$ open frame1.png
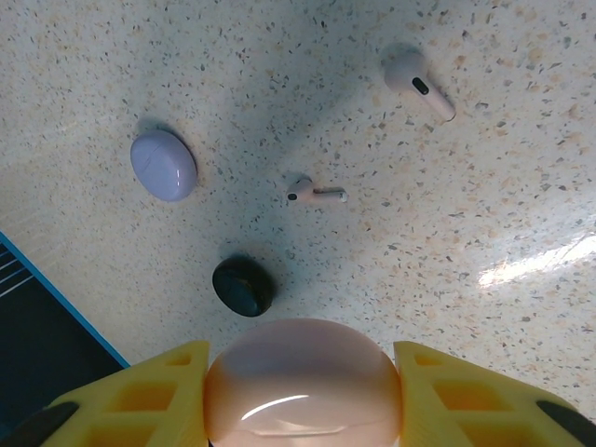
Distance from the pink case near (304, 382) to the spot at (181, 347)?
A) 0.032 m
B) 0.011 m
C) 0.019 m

A

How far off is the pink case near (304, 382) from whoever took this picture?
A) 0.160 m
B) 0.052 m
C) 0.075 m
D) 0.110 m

C

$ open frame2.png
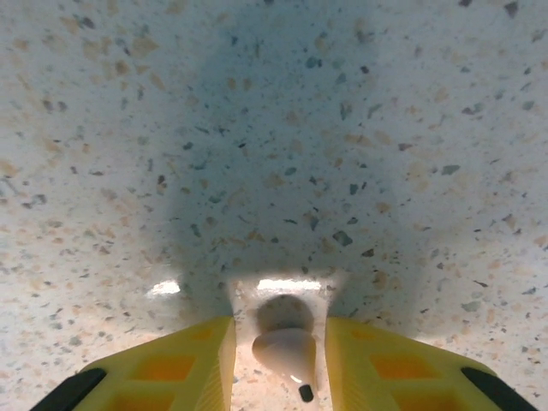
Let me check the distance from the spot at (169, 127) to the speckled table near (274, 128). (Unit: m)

0.023 m

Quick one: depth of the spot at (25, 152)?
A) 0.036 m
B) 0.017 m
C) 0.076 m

C

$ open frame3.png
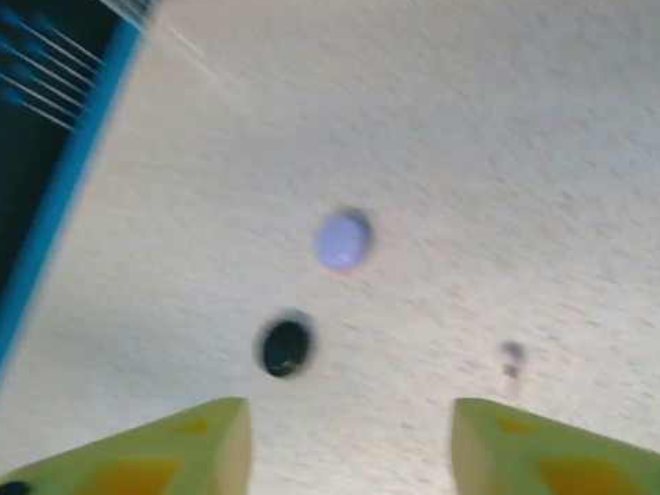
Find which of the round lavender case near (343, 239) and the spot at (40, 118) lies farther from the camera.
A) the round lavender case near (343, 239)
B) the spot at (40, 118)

B

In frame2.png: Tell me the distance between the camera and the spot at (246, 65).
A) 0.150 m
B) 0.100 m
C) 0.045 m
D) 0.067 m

D

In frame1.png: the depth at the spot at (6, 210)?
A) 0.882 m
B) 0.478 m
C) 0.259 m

B

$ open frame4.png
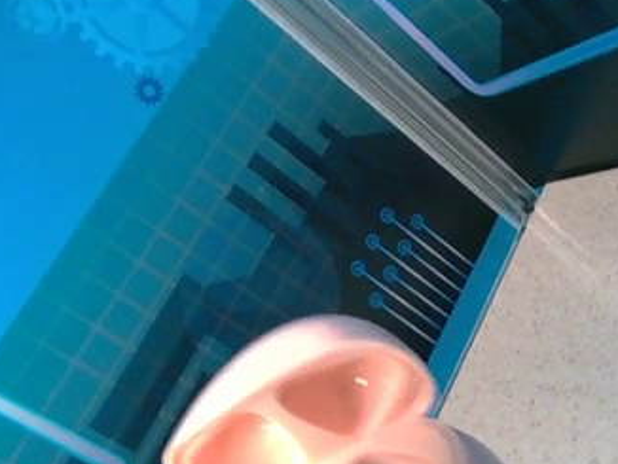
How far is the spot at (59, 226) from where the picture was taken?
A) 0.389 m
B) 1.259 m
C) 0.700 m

C

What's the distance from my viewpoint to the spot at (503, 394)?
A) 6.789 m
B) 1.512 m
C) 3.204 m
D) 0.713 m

D

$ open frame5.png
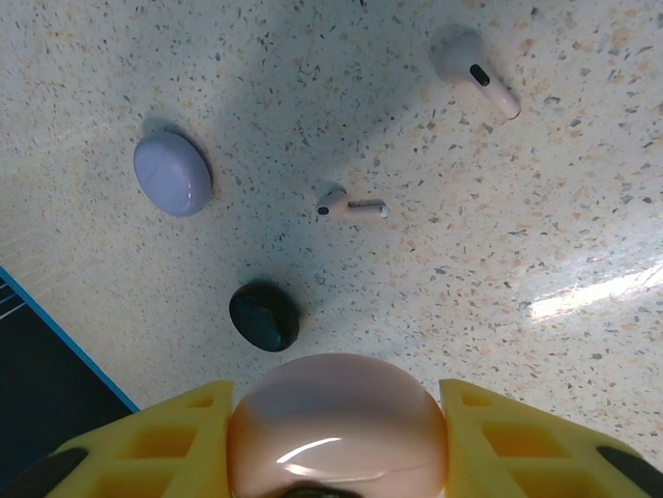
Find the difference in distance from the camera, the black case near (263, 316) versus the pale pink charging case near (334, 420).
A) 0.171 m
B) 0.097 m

A

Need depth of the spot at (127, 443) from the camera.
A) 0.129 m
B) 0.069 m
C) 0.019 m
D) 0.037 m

B

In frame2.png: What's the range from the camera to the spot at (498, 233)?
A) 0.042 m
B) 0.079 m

B

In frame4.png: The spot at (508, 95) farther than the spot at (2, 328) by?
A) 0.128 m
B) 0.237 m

A

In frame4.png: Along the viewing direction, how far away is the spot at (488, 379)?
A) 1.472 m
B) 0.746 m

B

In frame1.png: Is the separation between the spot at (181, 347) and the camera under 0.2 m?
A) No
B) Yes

B

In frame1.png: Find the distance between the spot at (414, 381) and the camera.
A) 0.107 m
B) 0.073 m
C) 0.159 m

B

